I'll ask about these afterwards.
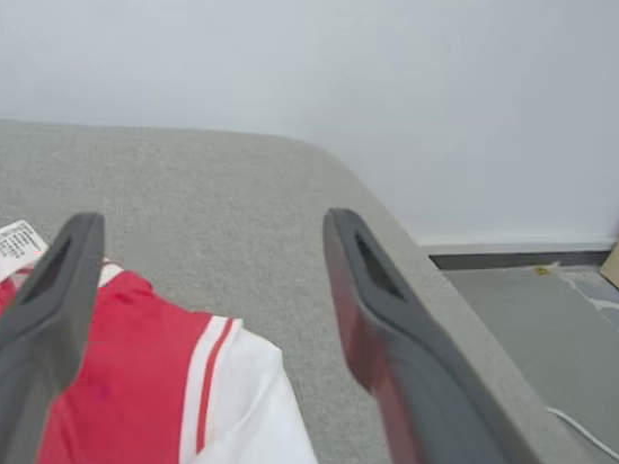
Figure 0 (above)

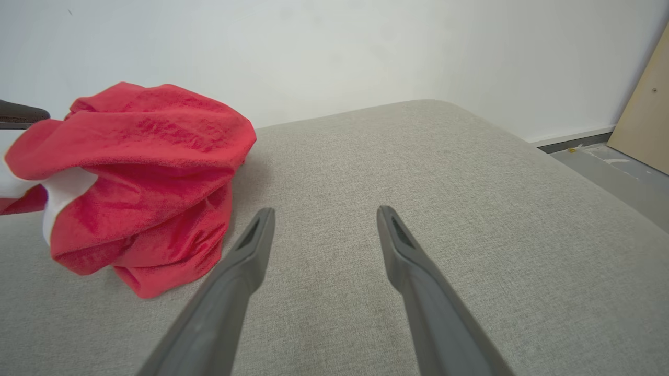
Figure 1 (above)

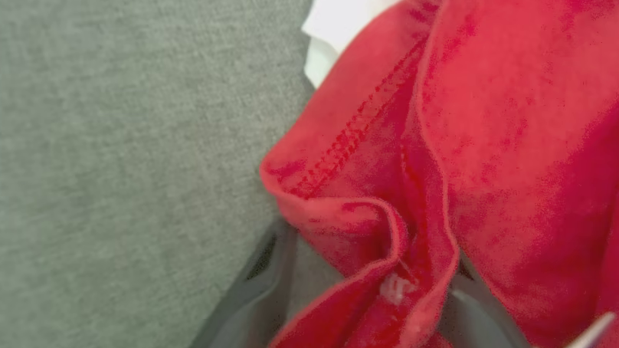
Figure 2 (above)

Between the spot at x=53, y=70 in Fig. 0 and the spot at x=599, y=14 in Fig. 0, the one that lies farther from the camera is the spot at x=599, y=14 in Fig. 0.
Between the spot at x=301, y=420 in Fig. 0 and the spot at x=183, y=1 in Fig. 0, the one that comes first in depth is the spot at x=301, y=420 in Fig. 0.
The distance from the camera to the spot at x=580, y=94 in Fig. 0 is 92.5 centimetres.
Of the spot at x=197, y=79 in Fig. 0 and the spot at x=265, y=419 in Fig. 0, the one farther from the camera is the spot at x=197, y=79 in Fig. 0.
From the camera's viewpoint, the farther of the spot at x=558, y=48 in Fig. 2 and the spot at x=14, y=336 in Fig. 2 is the spot at x=558, y=48 in Fig. 2.
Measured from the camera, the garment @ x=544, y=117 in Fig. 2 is 10.6 centimetres away.
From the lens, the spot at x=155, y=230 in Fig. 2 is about 9.1 centimetres away.
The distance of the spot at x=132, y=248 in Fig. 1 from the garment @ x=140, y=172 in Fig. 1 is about 6.1 centimetres.
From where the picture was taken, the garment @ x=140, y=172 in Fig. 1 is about 18.3 centimetres away.
